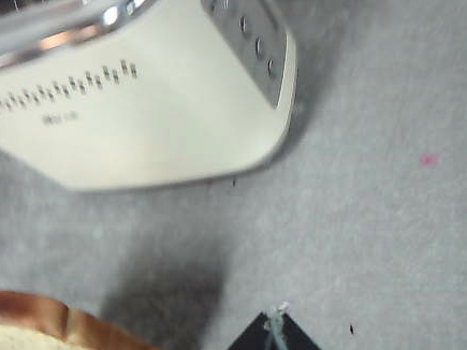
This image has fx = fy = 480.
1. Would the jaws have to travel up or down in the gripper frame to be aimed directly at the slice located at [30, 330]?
down
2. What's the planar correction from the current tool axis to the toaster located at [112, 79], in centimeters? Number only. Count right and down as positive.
(-10.0, -5.1)
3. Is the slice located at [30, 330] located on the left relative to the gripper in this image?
yes
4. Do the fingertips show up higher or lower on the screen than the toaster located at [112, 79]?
lower
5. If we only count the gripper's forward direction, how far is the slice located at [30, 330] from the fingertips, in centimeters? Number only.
10.4
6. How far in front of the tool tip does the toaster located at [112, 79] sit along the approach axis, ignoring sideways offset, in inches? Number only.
7.3
